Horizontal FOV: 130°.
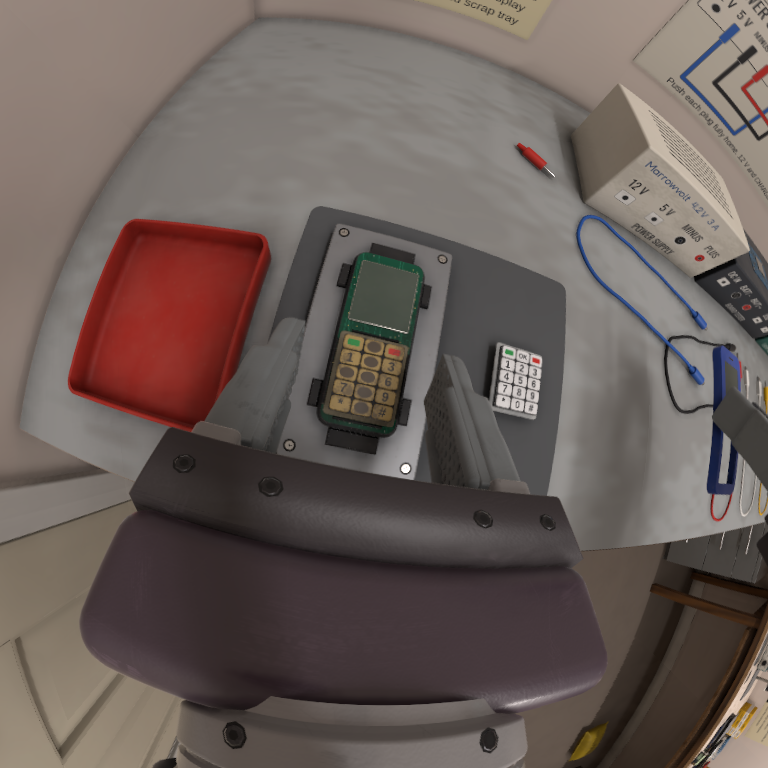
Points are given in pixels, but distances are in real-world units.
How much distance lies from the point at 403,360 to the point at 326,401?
5.0cm

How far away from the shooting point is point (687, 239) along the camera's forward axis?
25.8 cm

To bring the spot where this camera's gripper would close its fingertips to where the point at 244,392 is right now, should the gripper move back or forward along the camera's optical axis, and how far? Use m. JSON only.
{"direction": "back", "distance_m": 0.062}

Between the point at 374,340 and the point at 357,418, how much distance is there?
4.4cm

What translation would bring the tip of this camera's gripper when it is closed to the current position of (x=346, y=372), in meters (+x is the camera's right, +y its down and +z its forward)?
(-0.013, 0.003, 0.029)

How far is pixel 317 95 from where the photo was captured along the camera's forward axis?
0.246m

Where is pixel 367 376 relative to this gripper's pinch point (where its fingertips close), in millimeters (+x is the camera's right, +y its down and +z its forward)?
(-2, 5, 31)

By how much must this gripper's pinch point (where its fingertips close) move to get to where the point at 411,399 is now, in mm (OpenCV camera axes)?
(24, 19, 51)

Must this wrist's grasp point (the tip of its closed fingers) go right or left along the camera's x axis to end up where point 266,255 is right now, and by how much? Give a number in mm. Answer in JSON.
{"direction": "left", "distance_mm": 67}

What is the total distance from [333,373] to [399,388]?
3.8 centimetres

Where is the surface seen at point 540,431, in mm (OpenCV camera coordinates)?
(117, 36, 234)

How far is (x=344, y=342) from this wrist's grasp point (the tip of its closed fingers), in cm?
3.7

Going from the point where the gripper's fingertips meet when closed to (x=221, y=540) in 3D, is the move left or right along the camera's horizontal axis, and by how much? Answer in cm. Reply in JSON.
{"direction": "left", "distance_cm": 1.9}

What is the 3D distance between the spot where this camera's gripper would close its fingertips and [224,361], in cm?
10.4

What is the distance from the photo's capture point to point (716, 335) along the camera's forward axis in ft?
1.044

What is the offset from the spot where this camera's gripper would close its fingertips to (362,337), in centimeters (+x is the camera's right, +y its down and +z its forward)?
(-0.5, -1.6, 3.5)

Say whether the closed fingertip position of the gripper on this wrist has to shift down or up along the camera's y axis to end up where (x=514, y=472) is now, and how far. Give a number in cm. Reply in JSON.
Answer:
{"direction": "down", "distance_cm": 3.6}

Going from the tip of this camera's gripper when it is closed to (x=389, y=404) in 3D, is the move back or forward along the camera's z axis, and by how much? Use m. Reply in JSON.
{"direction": "forward", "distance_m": 0.031}

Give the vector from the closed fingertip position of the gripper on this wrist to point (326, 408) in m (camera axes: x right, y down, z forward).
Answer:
(-0.024, 0.023, 0.029)

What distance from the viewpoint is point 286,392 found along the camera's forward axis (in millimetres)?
130
